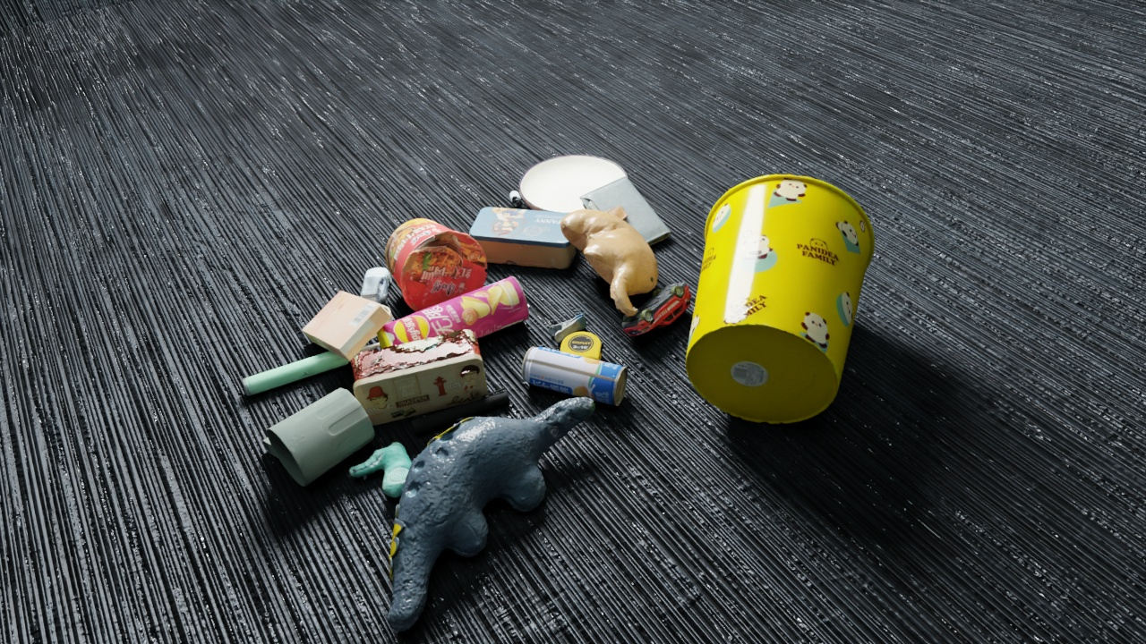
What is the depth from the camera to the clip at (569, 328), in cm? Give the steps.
Edges: (551, 335), (586, 318)
Physical size parallel to the image plane ≈ 5.6 cm
Size in pixels = sqrt((586 - 551)^2 + (335 - 318)^2) = 39 px
Focal length ≈ 820 px
Distance = focal length * physical size / size in pixels = 820 * 5.6 / 39 = 117.7 cm
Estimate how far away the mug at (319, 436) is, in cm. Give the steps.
Edges: (280, 462), (362, 405)
Physical size parallel to the image plane ≈ 12.5 cm
Size in pixels = sqrt((362 - 280)^2 + (462 - 405)^2) = 100 px
Distance = focal length * physical size / size in pixels = 820 * 12.5 / 100 = 102.5 cm
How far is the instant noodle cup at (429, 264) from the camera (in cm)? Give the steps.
Edges: (392, 278), (480, 245)
Physical size parallel to the image plane ≈ 14.2 cm
Size in pixels = sqrt((480 - 392)^2 + (278 - 245)^2) = 94 px
Distance = focal length * physical size / size in pixels = 820 * 14.2 / 94 = 123.9 cm
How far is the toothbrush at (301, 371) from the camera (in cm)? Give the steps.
Edges: (243, 390), (343, 358)
Physical size parallel to the image plane ≈ 14.8 cm
Size in pixels = sqrt((343 - 243)^2 + (390 - 358)^2) = 105 px
Distance = focal length * physical size / size in pixels = 820 * 14.8 / 105 = 115.6 cm
